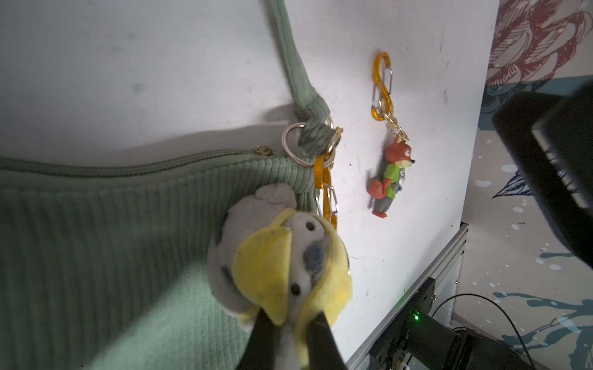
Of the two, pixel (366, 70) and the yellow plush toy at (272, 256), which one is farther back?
Pixel (366, 70)

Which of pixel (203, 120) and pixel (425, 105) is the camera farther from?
Pixel (425, 105)

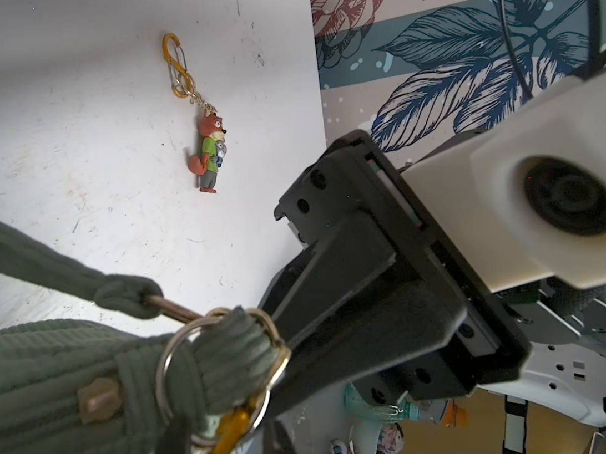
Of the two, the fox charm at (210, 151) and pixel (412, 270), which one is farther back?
The fox charm at (210, 151)

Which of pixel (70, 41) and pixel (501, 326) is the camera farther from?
Pixel (70, 41)

